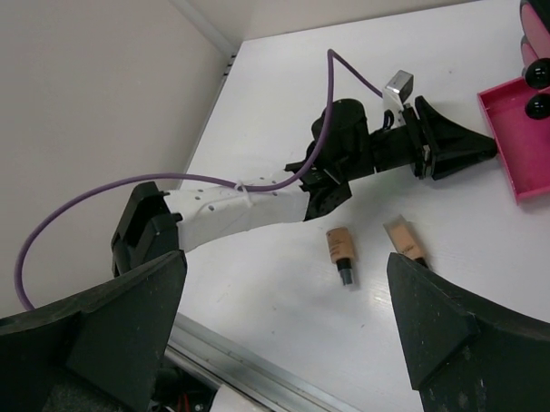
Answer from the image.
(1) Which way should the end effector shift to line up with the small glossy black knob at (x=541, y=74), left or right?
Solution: right
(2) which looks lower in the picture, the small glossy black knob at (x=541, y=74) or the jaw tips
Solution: the jaw tips
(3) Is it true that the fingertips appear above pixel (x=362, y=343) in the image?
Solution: yes
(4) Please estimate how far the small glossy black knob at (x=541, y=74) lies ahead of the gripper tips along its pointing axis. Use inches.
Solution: 10.1 in
